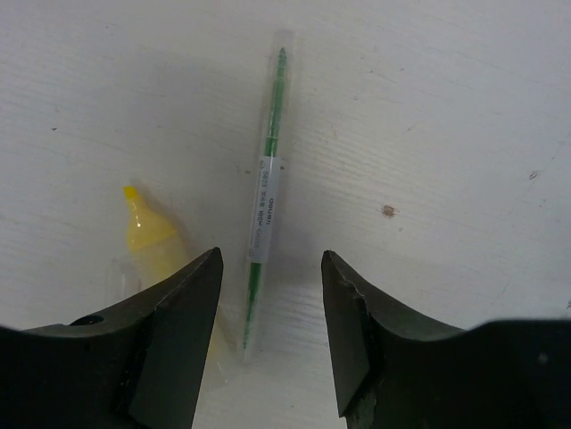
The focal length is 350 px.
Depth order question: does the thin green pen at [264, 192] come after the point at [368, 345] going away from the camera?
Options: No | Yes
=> Yes
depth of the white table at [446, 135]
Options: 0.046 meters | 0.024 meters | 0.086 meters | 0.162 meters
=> 0.162 meters
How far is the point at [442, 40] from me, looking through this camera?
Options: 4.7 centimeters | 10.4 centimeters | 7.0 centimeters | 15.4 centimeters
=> 15.4 centimeters
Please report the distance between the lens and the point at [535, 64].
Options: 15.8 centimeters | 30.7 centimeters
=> 15.8 centimeters
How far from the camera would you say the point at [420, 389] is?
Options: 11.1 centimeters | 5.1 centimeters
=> 5.1 centimeters
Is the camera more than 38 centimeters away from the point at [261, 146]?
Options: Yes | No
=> No
